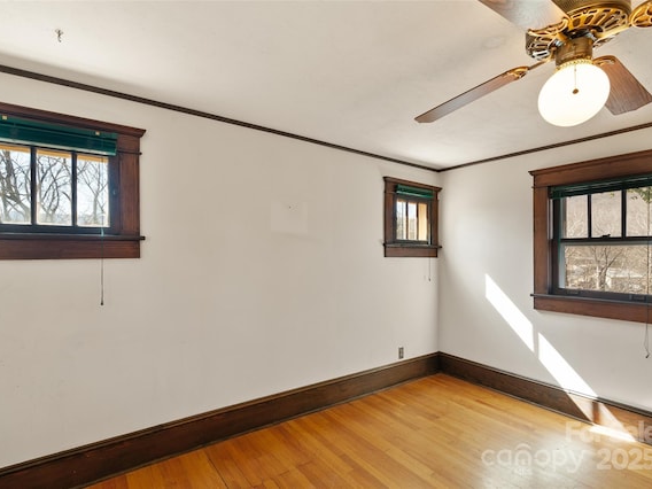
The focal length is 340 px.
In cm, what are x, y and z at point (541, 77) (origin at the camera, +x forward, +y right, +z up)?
(207, 129, 100)

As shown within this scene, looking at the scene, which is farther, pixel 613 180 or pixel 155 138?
pixel 613 180

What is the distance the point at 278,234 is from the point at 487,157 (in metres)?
2.51

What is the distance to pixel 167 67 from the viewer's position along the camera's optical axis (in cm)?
192

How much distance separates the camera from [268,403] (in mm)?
2847

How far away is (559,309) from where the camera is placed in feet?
10.7

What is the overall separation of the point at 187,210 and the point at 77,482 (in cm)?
185

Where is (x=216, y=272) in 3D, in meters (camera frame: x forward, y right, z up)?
(2.62, -0.85, -0.22)

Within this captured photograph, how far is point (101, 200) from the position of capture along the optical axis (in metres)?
2.21

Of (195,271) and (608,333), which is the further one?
(608,333)

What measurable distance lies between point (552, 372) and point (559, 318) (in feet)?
1.71

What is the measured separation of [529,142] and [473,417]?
2.60 meters

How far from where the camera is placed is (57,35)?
1.62 metres

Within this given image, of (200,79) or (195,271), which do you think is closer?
(200,79)

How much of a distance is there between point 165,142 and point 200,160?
0.85 feet

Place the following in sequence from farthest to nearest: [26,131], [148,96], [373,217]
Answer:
[373,217] → [148,96] → [26,131]

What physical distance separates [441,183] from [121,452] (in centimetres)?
414

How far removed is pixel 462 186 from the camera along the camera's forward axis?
162 inches

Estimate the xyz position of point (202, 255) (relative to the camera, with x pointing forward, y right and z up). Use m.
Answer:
(2.55, -0.94, -0.08)

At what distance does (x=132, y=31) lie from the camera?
1595 mm

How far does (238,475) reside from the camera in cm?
222

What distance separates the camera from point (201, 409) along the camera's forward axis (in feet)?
8.31

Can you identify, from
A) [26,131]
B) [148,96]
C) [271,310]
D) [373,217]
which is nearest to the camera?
[26,131]
